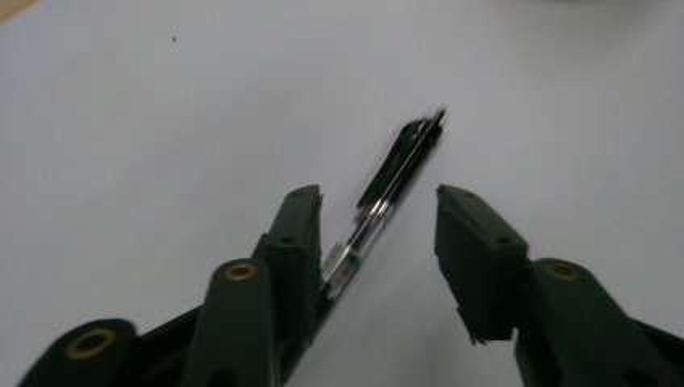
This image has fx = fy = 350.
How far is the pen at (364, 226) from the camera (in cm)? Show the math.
True span ≈ 9.2 cm
Edge pixels: (324, 294), (429, 118)
Apparent span = √((429 - 324)² + (294 - 118)²) = 205 px
Depth = focal length · true span / apparent span = 350 · 9.2 / 205 = 15.7 cm
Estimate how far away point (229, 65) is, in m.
0.188
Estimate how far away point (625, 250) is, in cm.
13.5
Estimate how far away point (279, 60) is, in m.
0.186
